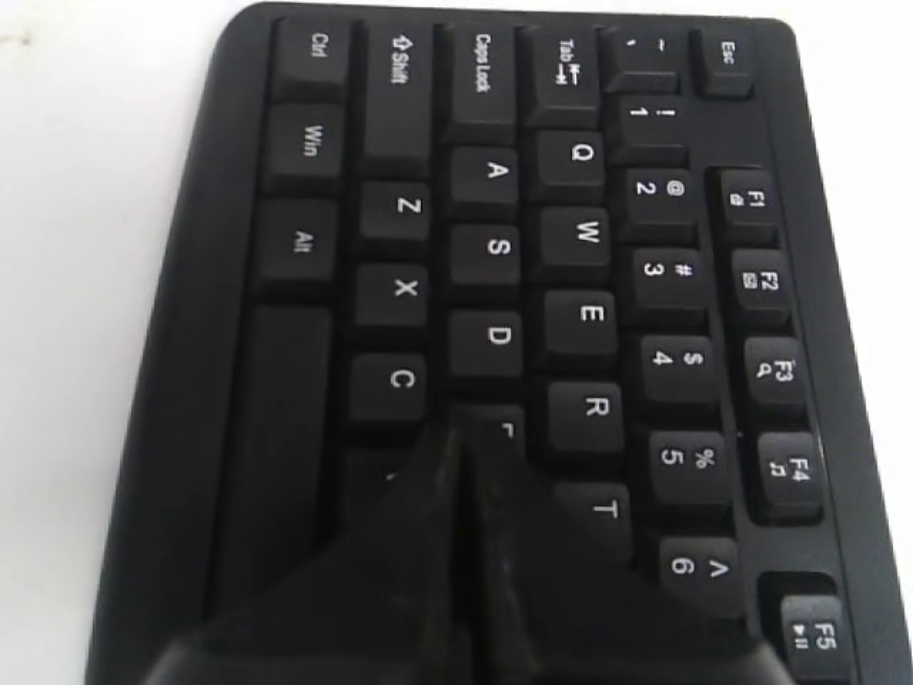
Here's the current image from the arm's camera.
finger alignment to the keyboard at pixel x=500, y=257 (metres) ... 0.01 right; 0.03 up
the keyboard forward offset from fingertips along the gripper's axis (metres) ... 0.04
